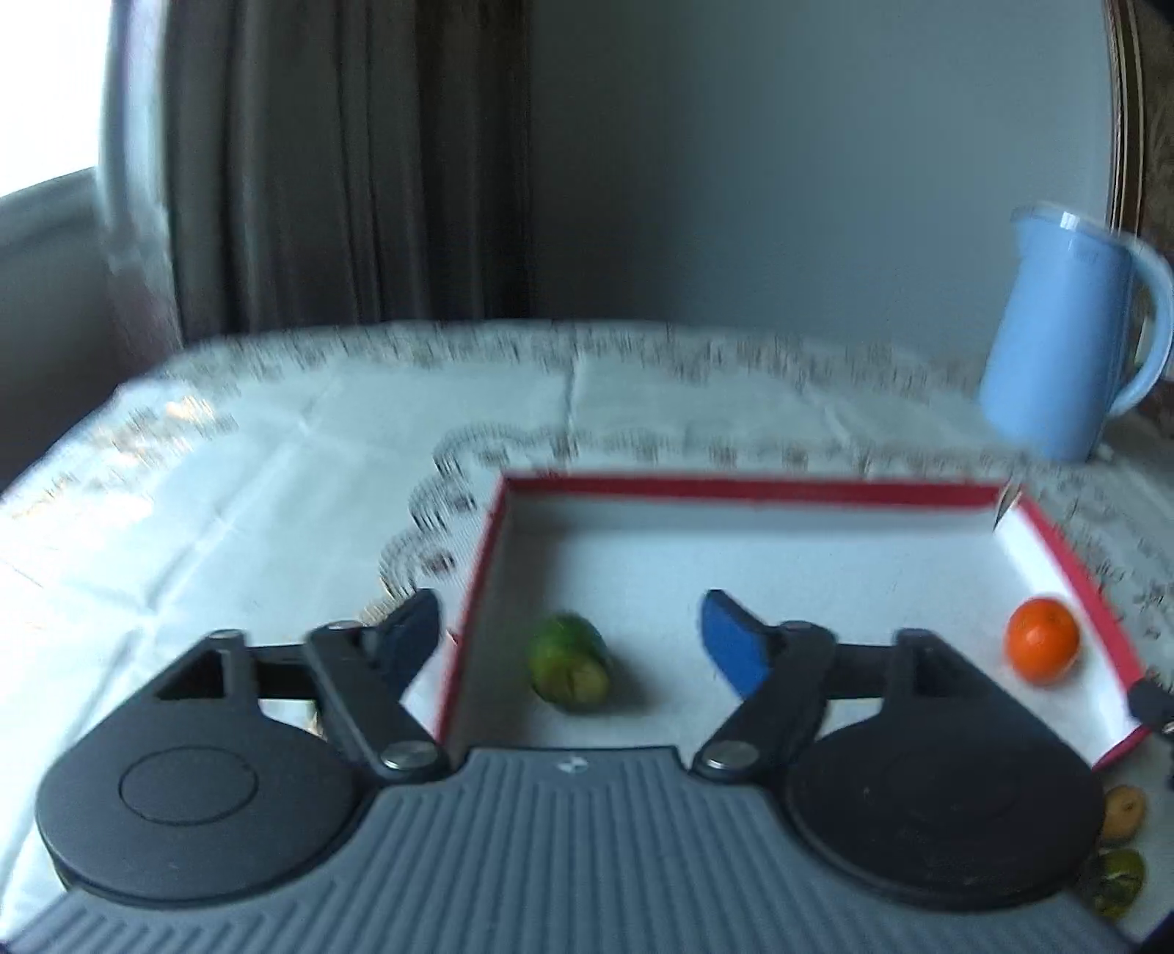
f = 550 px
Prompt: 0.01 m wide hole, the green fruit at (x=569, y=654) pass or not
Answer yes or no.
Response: no

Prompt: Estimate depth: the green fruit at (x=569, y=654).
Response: 0.181 m

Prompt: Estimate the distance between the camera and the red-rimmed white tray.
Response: 0.266 m

